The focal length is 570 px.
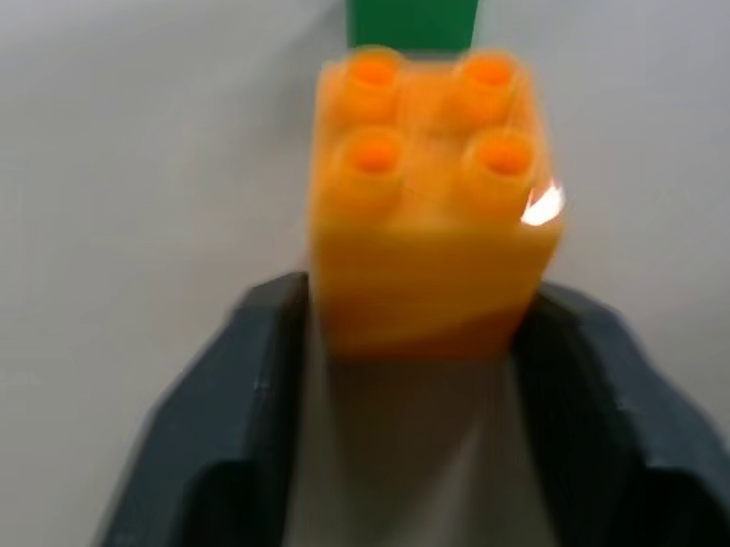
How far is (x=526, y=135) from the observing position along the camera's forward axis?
75mm

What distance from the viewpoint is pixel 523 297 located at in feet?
0.276

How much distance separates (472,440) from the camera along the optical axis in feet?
0.292

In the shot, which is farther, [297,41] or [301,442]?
[297,41]

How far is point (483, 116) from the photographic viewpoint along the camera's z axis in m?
0.084

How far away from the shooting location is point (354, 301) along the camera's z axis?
0.086m

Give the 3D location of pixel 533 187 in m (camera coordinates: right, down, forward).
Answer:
(0.023, -0.012, 0.076)

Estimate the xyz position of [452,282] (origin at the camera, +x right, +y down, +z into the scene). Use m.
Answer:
(0.012, 0.001, 0.081)

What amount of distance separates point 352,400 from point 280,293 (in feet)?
0.068

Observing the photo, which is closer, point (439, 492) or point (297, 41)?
point (439, 492)

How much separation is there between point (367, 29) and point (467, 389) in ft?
0.305

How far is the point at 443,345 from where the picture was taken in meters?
0.092

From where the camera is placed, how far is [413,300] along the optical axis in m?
0.085

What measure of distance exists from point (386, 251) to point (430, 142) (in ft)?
0.062

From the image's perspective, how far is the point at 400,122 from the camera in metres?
0.086

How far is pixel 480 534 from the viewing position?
0.084 metres

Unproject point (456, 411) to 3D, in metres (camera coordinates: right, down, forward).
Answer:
(0.015, 0.022, 0.091)

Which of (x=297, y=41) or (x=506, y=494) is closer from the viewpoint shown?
(x=506, y=494)

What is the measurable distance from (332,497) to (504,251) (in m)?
0.045

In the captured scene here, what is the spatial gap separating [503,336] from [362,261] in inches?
1.18
